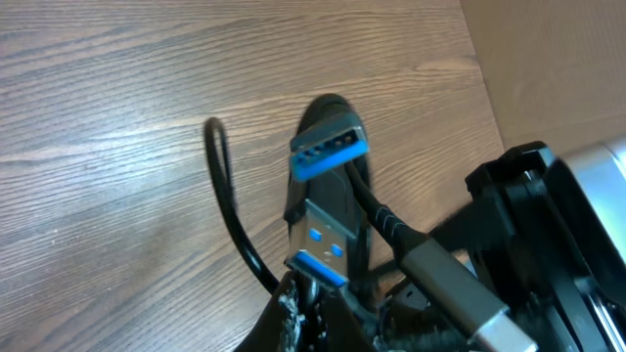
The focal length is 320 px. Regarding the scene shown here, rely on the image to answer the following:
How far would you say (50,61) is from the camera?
334 millimetres

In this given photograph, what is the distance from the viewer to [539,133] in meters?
0.757

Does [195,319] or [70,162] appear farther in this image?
[195,319]

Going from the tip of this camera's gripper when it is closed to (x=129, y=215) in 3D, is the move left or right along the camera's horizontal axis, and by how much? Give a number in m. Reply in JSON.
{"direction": "left", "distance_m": 0.208}

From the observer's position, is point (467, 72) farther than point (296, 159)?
Yes

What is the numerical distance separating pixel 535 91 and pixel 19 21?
91.7 cm

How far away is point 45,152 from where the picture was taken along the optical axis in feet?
1.059

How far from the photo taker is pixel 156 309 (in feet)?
1.190

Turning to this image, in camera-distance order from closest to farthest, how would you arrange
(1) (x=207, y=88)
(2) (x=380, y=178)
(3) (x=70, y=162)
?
1. (3) (x=70, y=162)
2. (1) (x=207, y=88)
3. (2) (x=380, y=178)

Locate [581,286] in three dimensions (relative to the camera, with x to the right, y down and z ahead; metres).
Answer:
(0.102, 0.042, 0.120)

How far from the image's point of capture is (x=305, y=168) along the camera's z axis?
95 mm

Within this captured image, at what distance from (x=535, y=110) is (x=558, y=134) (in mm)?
76

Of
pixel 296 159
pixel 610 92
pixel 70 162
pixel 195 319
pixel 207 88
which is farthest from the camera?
pixel 610 92

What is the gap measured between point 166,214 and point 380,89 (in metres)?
0.428

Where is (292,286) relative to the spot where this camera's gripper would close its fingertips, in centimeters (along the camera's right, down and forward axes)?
(-0.4, -0.5, -1.4)

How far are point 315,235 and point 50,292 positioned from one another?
1.172 feet

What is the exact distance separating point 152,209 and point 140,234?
30 mm

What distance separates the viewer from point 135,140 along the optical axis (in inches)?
14.52

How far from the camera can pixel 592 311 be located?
4.63 inches

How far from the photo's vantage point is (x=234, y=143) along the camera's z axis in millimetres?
434

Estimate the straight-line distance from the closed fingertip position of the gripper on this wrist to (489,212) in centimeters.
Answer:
8.6

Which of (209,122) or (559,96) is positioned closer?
(209,122)

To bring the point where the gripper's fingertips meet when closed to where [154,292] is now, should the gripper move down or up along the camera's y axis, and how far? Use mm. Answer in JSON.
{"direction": "down", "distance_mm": 100}

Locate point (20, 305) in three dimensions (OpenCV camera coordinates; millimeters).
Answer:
(-281, 123, 301)

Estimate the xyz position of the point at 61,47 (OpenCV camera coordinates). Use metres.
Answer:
(-0.273, -0.139, 0.340)

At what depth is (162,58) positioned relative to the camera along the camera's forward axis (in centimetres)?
39.5

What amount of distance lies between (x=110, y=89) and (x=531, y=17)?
0.828 metres
